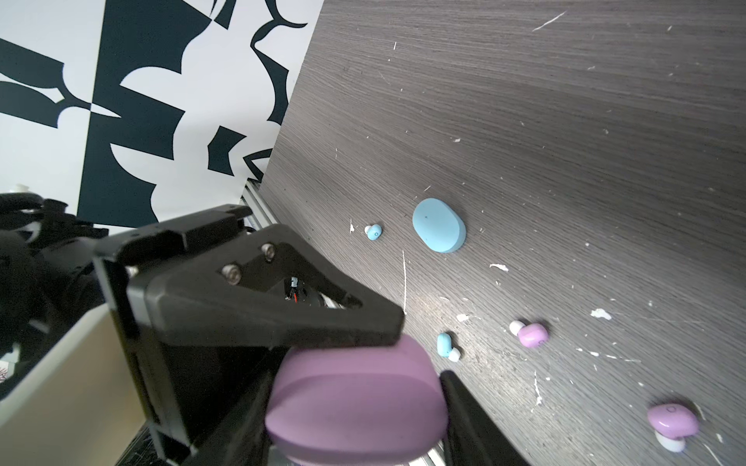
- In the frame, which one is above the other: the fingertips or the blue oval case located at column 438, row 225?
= the blue oval case located at column 438, row 225
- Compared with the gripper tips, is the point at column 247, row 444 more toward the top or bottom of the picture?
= bottom
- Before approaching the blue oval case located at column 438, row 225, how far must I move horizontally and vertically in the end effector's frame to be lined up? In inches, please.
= 3.1 right / 1.0 down
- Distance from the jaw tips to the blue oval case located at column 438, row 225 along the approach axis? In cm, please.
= 18.5
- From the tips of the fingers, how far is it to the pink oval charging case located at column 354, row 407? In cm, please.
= 1.7
